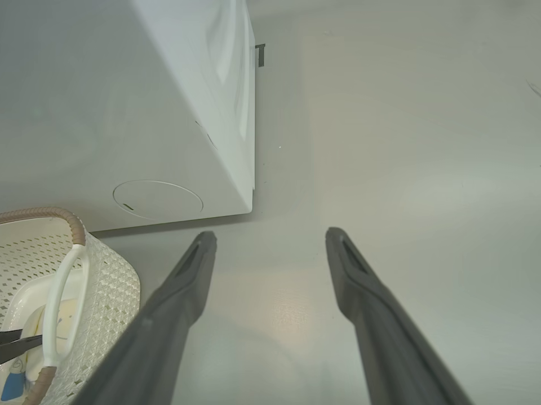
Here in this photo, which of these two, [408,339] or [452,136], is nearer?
[408,339]

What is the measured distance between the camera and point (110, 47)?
0.172 m

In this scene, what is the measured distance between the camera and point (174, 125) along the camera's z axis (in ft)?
0.778

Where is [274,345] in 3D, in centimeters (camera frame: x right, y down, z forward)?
(0.4, 17.3, 33.5)

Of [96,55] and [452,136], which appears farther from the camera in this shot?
[452,136]

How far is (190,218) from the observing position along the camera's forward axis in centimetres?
40.1

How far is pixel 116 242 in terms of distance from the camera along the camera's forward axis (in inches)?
17.41

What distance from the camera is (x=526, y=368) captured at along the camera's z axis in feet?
0.906

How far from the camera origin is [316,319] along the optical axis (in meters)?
0.340

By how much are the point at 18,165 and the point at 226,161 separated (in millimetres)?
212

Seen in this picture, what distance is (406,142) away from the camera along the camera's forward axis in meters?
0.438

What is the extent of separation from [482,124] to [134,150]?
0.499 meters

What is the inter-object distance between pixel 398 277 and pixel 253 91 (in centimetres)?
39.7

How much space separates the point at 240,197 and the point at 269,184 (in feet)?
0.332

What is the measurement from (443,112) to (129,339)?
1.753ft

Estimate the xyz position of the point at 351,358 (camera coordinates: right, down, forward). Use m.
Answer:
(0.091, 0.178, 0.313)

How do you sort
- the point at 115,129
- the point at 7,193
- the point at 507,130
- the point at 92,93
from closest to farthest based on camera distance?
the point at 92,93
the point at 115,129
the point at 7,193
the point at 507,130

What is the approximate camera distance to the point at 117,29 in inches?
6.40

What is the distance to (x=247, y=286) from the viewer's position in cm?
37.6

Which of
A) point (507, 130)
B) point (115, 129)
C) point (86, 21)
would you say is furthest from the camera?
point (507, 130)

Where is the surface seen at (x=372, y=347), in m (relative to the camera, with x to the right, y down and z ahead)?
(0.024, 0.035, 0.066)

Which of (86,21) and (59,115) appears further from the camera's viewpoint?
(59,115)

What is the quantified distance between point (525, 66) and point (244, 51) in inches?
19.48
